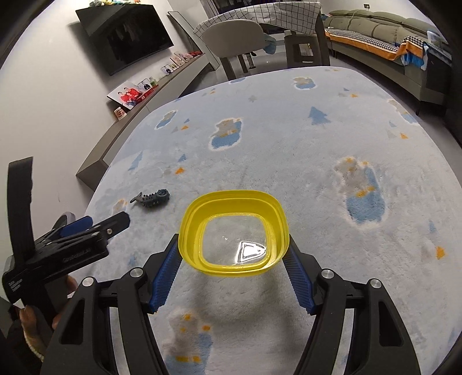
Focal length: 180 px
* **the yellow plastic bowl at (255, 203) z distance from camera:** 5.4in
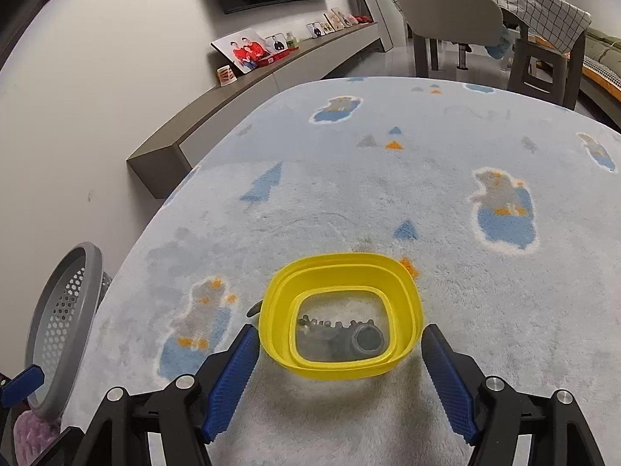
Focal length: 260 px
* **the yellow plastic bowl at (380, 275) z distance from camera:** 5.5in
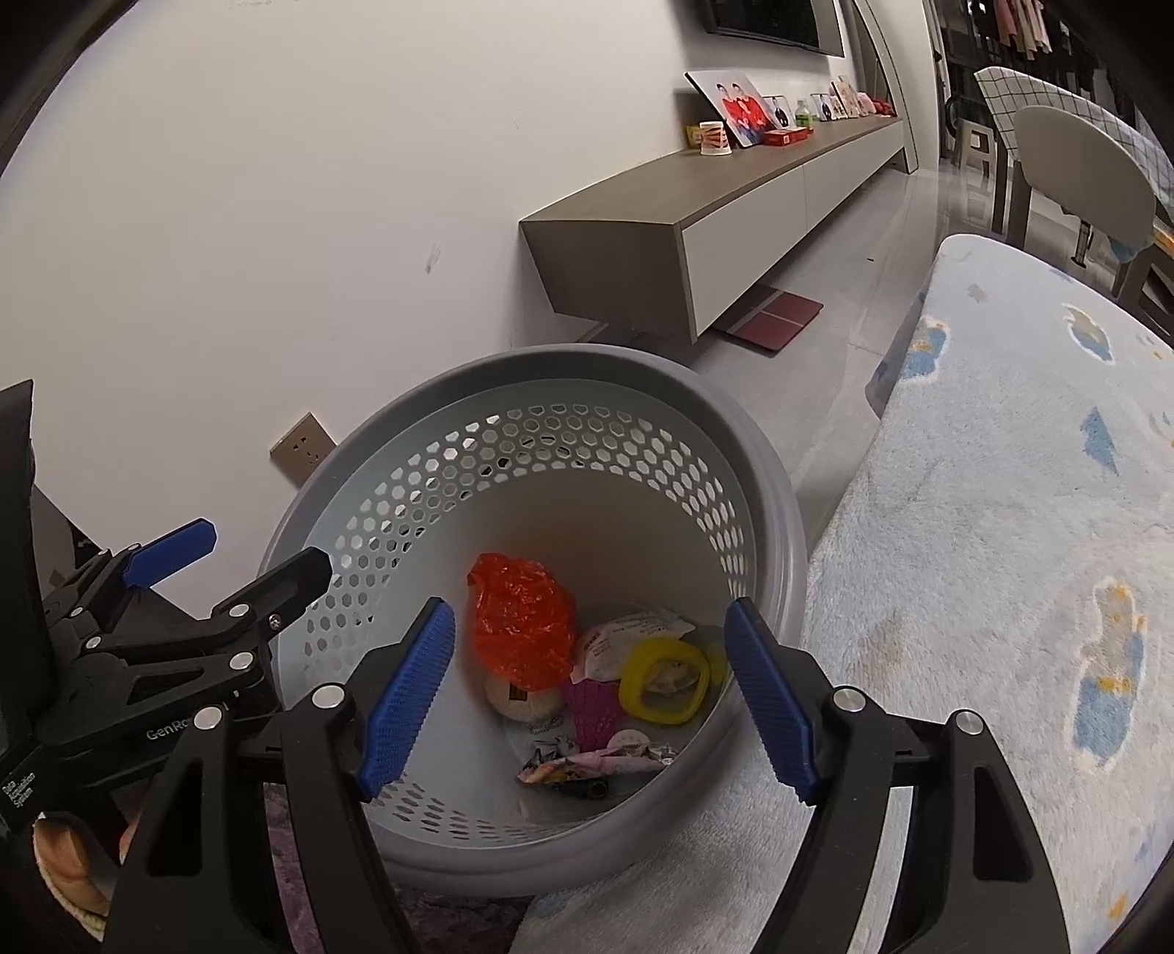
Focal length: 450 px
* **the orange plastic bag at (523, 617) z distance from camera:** 12.2in
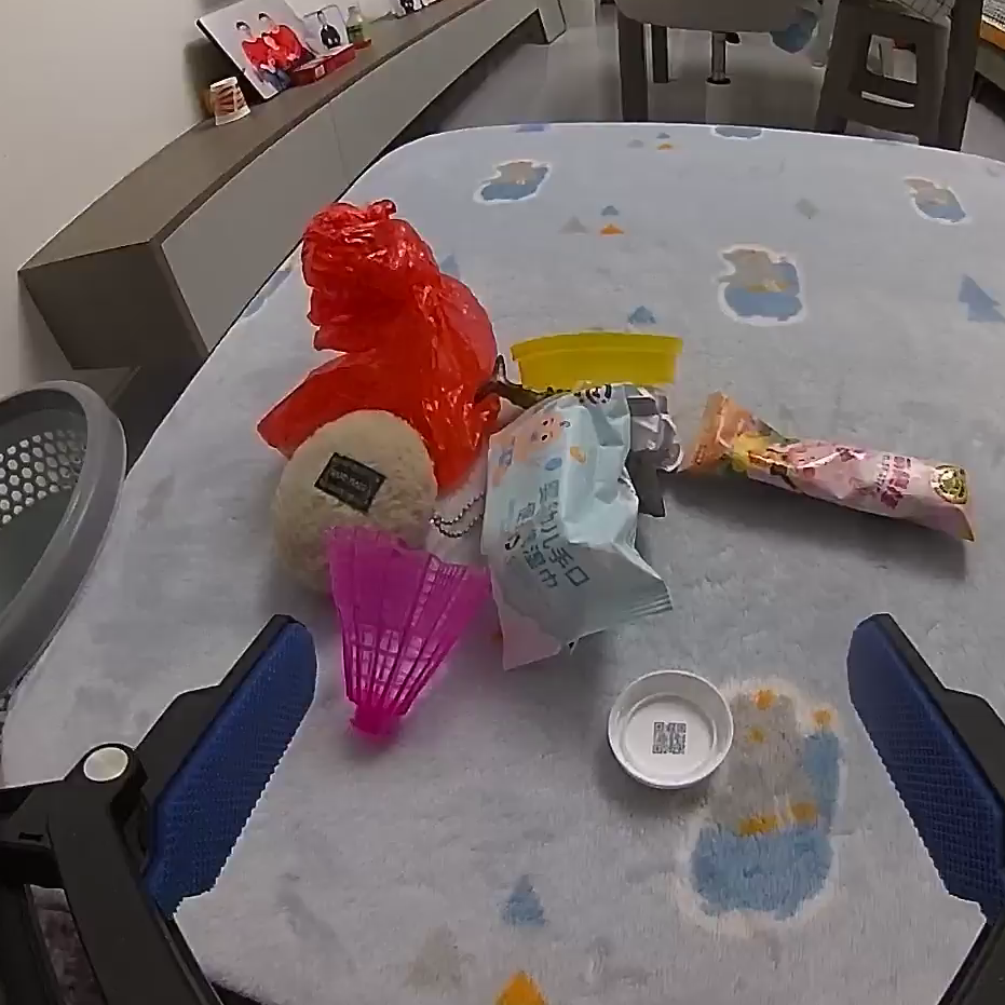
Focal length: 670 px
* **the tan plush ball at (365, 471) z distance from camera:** 9.5in
